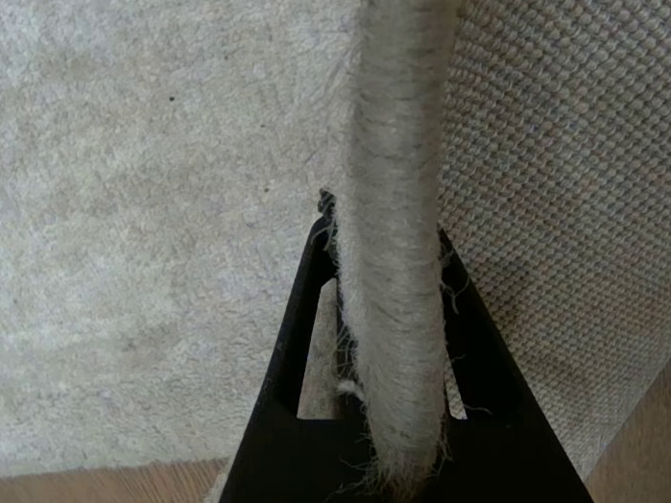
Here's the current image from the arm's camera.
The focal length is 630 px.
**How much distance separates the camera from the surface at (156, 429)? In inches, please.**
16.3

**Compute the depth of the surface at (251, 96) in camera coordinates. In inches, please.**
10.8

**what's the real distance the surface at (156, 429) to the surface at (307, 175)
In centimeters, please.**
22.4

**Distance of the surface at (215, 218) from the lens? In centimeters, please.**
31.2

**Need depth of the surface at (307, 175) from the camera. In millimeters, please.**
294

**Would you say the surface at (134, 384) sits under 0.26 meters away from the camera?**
No.

